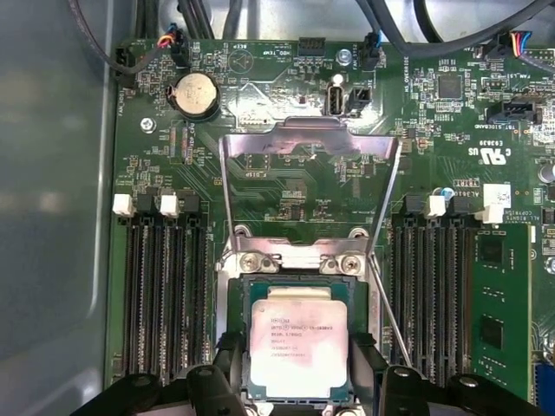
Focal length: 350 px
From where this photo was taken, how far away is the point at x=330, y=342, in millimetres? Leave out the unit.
152
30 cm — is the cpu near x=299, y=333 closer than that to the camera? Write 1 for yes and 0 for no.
1
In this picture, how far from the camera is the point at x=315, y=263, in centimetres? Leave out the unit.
15.7
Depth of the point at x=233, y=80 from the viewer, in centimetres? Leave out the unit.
16.8
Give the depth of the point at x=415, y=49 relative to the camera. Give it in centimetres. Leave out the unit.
15.4
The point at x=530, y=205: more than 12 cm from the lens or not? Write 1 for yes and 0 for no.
1
